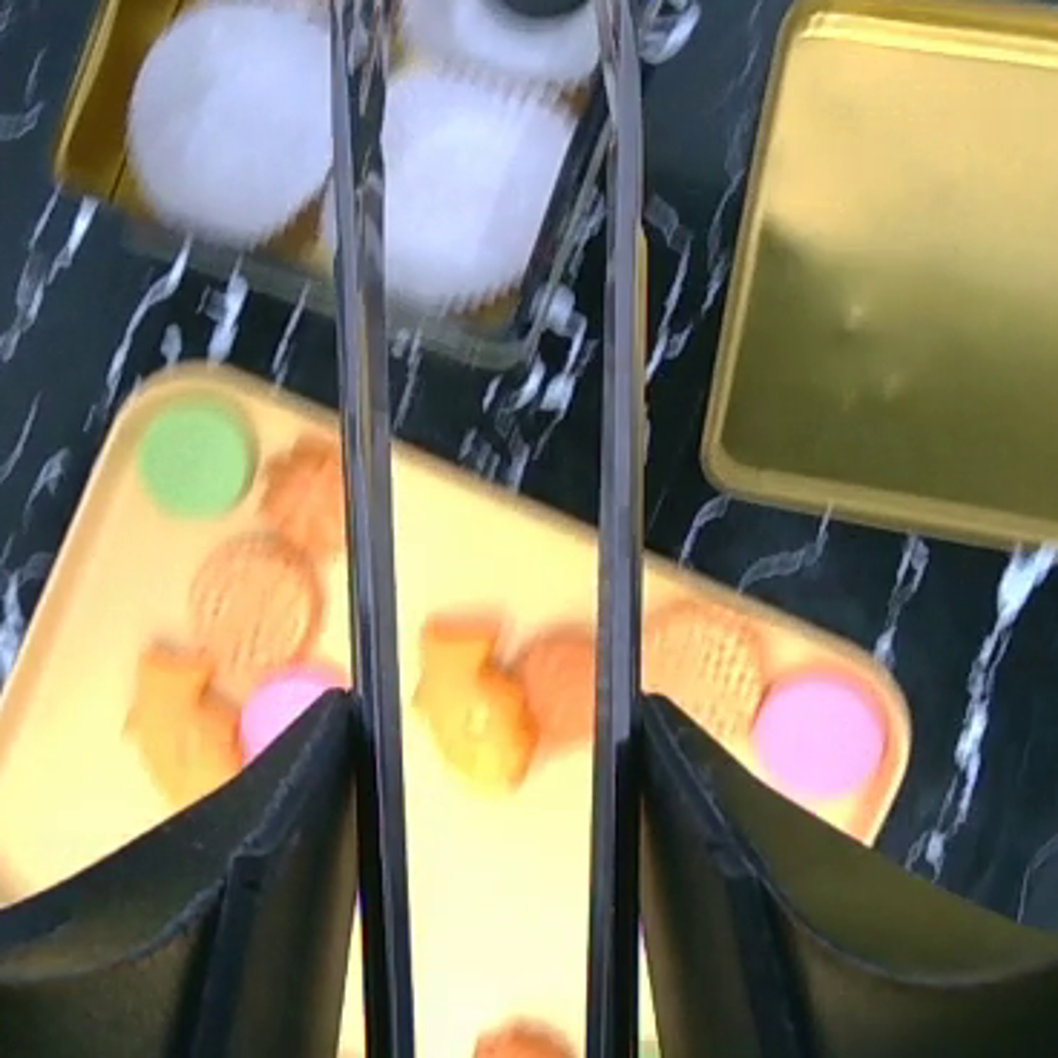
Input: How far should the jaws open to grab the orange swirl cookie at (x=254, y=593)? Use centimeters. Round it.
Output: About 5 cm.
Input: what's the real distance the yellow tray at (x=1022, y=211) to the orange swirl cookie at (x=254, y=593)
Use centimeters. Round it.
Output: About 30 cm.
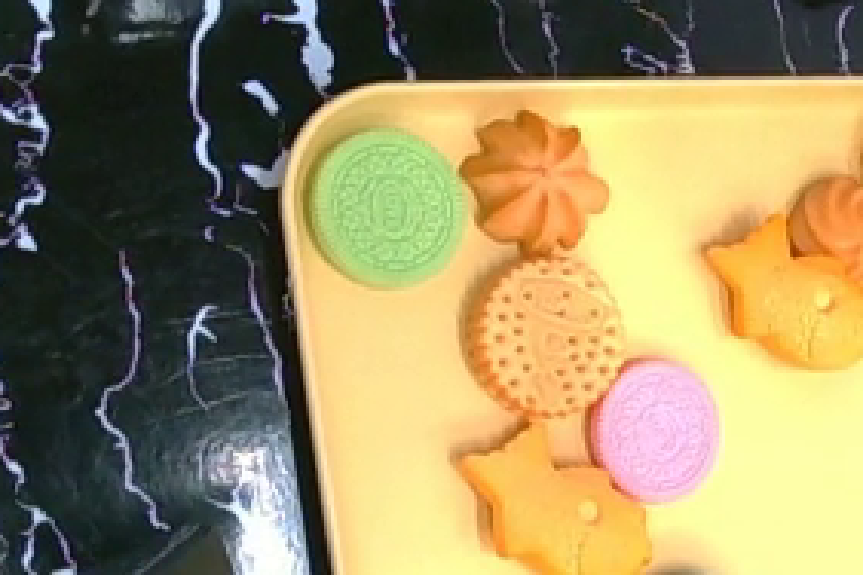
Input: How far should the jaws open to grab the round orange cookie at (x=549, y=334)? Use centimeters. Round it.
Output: About 5 cm.
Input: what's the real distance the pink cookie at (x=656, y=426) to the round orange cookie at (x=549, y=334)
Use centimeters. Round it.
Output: About 5 cm.
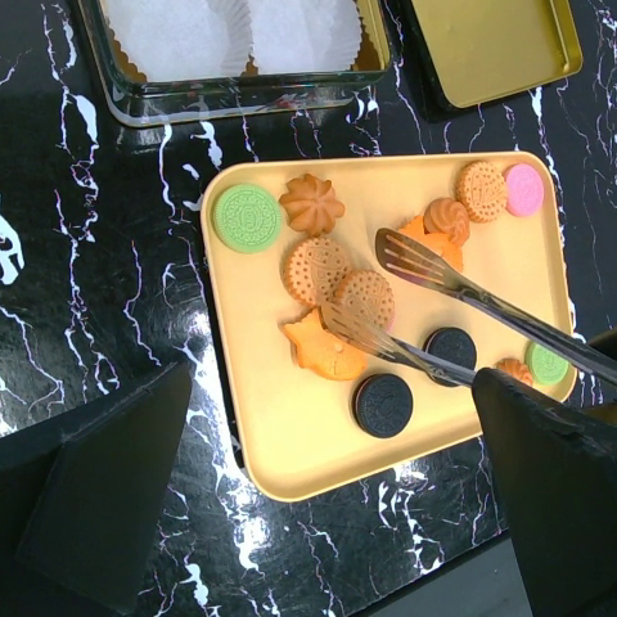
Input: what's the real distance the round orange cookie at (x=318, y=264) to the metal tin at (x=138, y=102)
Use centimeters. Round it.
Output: About 14 cm.
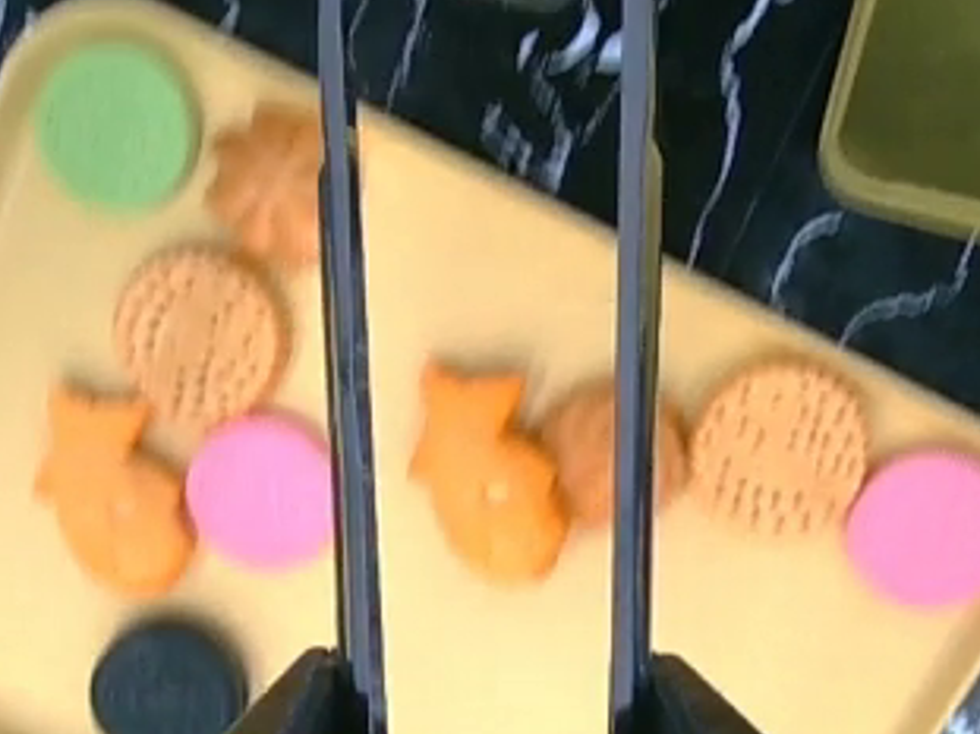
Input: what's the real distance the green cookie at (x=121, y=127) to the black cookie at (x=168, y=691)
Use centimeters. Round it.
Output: About 16 cm.
